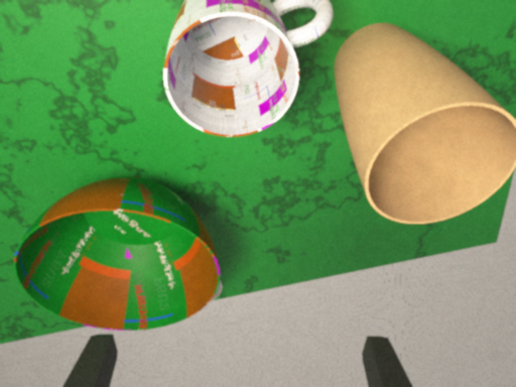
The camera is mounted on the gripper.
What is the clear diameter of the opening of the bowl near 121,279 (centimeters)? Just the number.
16.6
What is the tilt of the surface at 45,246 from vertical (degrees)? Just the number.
25
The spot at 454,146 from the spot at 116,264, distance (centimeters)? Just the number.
34.1
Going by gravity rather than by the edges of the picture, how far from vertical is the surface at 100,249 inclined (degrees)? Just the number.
36
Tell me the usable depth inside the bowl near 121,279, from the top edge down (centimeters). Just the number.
8.0
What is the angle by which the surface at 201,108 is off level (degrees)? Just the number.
89
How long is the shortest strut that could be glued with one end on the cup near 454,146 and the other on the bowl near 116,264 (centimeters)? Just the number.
13.8
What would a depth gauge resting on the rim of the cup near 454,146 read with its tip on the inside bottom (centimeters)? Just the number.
13.2
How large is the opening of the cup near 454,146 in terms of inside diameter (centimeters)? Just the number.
8.4
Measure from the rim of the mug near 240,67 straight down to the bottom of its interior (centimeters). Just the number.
9.1
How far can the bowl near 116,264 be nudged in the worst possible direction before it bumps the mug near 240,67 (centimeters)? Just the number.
9.1
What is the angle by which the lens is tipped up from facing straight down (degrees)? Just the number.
43
